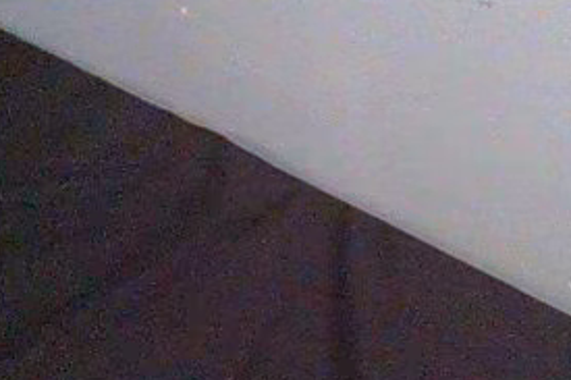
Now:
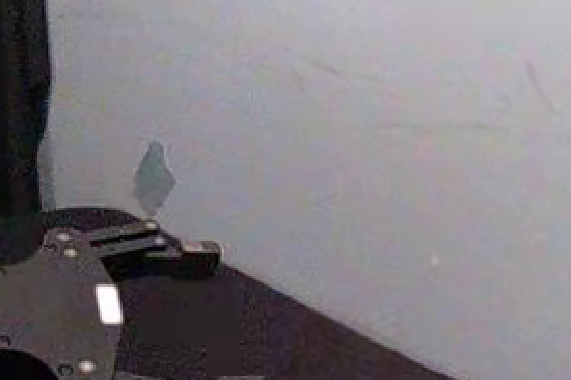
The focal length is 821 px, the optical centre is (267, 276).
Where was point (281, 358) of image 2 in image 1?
[42, 126]
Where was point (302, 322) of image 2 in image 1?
[69, 85]
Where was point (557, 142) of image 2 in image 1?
out of view
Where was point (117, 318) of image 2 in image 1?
out of view
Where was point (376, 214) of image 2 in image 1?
out of view
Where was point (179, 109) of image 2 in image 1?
out of view
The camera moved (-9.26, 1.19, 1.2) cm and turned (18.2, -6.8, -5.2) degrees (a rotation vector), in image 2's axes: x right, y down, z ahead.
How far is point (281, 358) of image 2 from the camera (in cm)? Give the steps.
Match in image 1: (42, 126)
Lens distortion: small
Corrected for the turn = (42, 126) rotated by (-18.2, 6.8, 5.2) degrees = (148, 375)
Parallax in x = 148 - 281 = -133 px
Pixels from centre = 148 - 267 = -119 px
Depth = (focal length * move right - pixels from centre * move ahead) / parallax = (821 * (-9.26) - (-119) * 1.2) / (-133) = (-7602.46 - (-142.8)) / (-133) = -7459.66 / (-133) = 56.1 cm
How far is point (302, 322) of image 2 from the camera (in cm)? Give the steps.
Match in image 1: (69, 85)
Lens distortion: small
Corrected for the turn = (69, 85) rotated by (-18.2, 6.8, 5.2) degrees = (179, 338)
Parallax in x = 179 - 302 = -123 px
Pixels from centre = 179 - 267 = -88 px
Depth = (focal length * move right - pixels from centre * move ahead) / parallax = (821 * (-9.26) - (-88) * 1.2) / (-123) = (-7602.46 - (-105.6)) / (-123) = -7496.86 / (-123) = 61.0 cm
